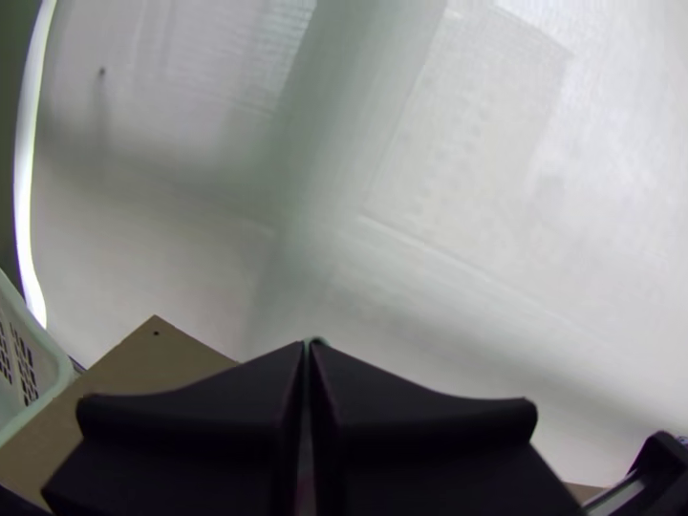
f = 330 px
measured depth of the spot at pixel column 436, row 75:
27.4 centimeters
deeper of the spot at pixel column 405, row 140 and the spot at pixel column 487, row 293:
the spot at pixel column 487, row 293
the spot at pixel column 169, row 158 distance from lens:
33.8 centimeters
estimated depth of the spot at pixel column 78, row 210:
38.5 centimeters
the spot at pixel column 390, row 223 observed depth:
33.8 centimeters
distance from the spot at pixel column 487, row 293 to the spot at pixel column 169, row 158:
40.2 centimeters
camera-to-spot at pixel column 290, row 40 distance:
27.5 centimeters
